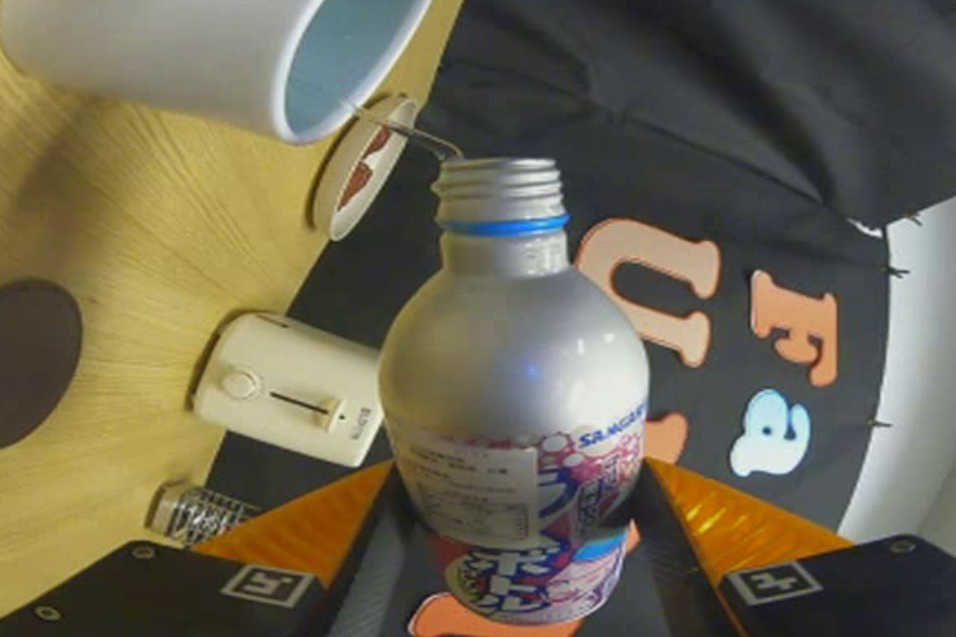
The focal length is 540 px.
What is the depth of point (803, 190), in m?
1.069
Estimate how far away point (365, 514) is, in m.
0.109
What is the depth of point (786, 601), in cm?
6.3
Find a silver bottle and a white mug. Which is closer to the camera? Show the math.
Silver bottle: at (512, 367), depth ≈ 10.1 cm
White mug: at (225, 4), depth ≈ 6.6 cm
Depths: 6.6 < 10.1
Closer to the camera: white mug
